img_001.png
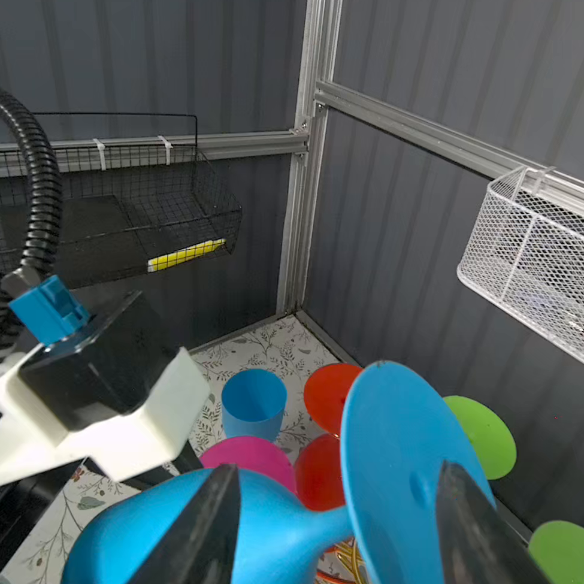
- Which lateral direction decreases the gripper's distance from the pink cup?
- left
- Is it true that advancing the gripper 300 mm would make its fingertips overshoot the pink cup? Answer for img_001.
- yes
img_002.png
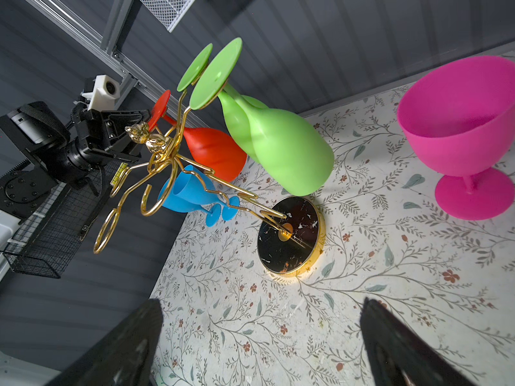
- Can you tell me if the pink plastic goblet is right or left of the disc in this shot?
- right
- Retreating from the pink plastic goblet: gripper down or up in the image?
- down
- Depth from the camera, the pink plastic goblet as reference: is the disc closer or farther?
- farther
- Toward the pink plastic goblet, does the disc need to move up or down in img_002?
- up
